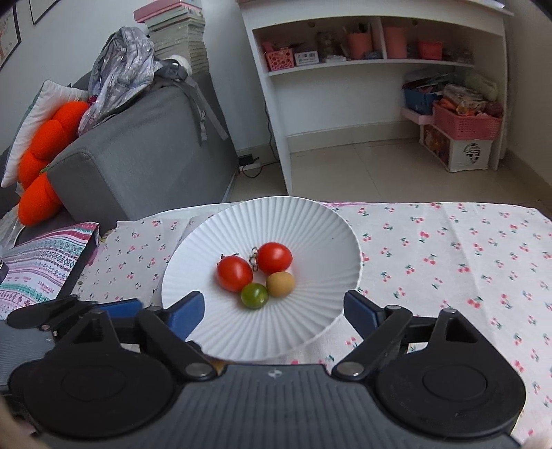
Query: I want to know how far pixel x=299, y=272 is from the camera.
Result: ~0.275 m.
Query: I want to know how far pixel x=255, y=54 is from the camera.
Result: ~0.628 m.
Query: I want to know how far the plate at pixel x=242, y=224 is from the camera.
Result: ~0.326 m.
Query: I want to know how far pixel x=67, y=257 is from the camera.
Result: ~0.372 m.
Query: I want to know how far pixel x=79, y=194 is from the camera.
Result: ~0.415 m.
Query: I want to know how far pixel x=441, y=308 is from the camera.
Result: ~0.209 m.
